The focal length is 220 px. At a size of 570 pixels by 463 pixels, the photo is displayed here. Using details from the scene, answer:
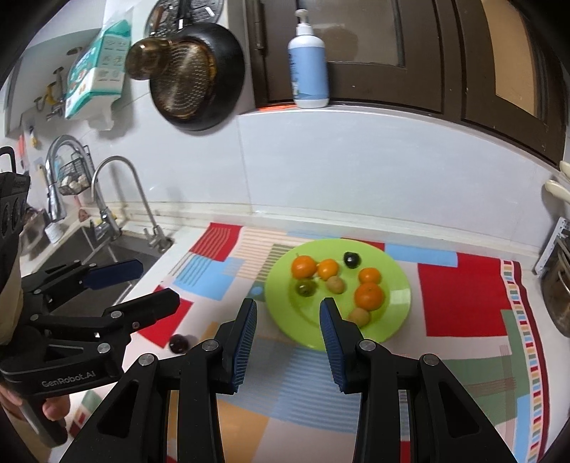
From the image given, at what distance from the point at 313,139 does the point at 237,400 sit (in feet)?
1.268

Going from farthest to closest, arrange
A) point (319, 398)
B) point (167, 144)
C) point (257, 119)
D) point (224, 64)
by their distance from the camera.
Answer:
1. point (167, 144)
2. point (257, 119)
3. point (224, 64)
4. point (319, 398)

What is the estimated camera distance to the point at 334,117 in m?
0.293

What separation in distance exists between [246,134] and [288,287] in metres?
0.272

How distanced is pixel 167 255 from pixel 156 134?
0.935ft

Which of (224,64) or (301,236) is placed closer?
(224,64)

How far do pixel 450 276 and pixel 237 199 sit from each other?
0.449m

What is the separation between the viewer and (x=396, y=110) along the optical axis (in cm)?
29.6

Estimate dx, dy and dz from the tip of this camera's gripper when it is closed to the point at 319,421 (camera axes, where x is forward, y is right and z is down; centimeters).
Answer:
(5.0, 3.3, 15.4)

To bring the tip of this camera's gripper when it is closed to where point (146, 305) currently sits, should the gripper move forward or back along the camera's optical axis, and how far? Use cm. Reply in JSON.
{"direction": "back", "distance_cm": 1.8}

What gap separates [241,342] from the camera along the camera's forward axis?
0.080 meters

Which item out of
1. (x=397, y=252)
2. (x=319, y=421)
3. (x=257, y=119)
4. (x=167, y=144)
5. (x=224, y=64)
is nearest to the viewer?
(x=319, y=421)

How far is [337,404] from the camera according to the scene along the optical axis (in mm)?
193

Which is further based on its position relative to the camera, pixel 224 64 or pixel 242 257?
pixel 242 257

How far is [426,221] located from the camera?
347mm

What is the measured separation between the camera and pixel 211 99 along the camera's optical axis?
0.935ft

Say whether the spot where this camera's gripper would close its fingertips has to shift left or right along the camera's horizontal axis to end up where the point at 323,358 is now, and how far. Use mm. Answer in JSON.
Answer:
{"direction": "right", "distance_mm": 42}

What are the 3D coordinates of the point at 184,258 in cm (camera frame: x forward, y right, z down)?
(39.6, -20.4, 2.5)

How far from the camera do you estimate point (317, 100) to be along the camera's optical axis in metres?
0.294

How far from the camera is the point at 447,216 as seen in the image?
326 millimetres

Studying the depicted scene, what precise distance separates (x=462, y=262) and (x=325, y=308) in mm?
381

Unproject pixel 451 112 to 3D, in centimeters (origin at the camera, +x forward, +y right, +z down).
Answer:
(26.0, 29.6, -24.2)

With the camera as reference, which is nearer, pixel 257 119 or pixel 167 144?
pixel 257 119

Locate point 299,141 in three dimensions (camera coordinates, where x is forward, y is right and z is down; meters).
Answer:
(0.335, 0.019, -0.172)

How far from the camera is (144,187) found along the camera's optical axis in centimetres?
51.3

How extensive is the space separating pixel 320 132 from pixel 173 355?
15.80 inches

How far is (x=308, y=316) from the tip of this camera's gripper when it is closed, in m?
0.175
